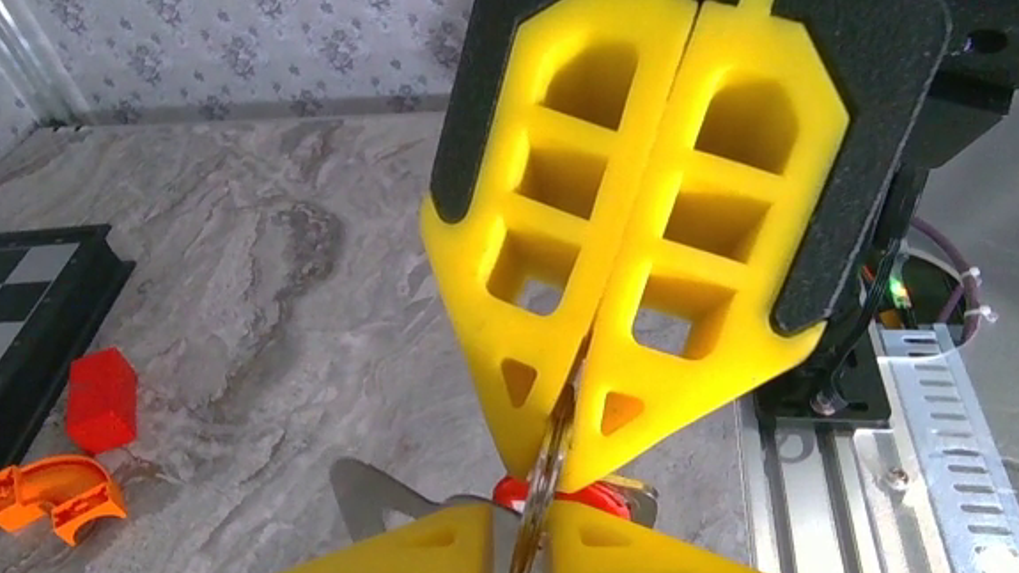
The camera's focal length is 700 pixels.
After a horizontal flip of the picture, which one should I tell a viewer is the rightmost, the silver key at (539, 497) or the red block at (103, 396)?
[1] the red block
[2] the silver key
1
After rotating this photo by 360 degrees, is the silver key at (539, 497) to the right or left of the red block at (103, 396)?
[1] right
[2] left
1
